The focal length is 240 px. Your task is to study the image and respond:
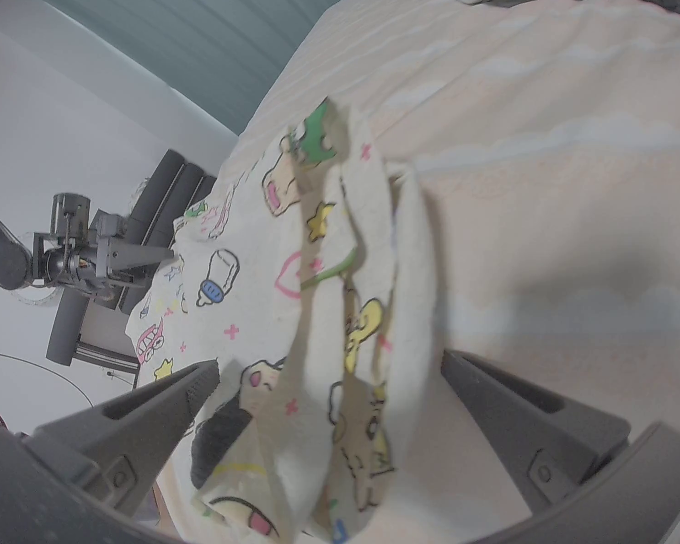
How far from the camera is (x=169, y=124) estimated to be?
1300mm

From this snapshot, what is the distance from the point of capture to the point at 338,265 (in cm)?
9.6

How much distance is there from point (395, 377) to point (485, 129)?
126mm

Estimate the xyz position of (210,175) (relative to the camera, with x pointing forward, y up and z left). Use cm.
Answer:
(163.4, 76.1, 103.8)

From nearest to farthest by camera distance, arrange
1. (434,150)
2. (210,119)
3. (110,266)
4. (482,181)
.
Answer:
(482,181) < (434,150) < (110,266) < (210,119)

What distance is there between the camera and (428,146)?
122 millimetres

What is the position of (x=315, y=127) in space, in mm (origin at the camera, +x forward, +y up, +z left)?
(90, 61, 10)

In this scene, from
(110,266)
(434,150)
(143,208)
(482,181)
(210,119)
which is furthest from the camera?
(210,119)

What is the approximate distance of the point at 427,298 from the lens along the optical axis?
0.270 feet

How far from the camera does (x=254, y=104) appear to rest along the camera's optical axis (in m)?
1.500

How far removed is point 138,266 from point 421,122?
1.063ft

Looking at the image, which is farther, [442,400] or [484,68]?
[484,68]

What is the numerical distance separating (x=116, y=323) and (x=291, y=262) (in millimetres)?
2023

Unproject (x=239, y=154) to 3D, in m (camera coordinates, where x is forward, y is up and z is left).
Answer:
(0.374, 0.210, 0.181)

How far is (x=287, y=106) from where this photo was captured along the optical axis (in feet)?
1.039

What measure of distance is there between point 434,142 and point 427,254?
3.07 inches

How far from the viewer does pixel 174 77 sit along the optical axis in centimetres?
115.4

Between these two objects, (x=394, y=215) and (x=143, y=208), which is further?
(x=143, y=208)

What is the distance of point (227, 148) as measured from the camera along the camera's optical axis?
67.64 inches

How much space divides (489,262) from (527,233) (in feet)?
0.064

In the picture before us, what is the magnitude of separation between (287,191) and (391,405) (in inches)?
3.67

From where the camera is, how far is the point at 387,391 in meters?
0.077

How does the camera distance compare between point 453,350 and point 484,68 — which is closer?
point 453,350
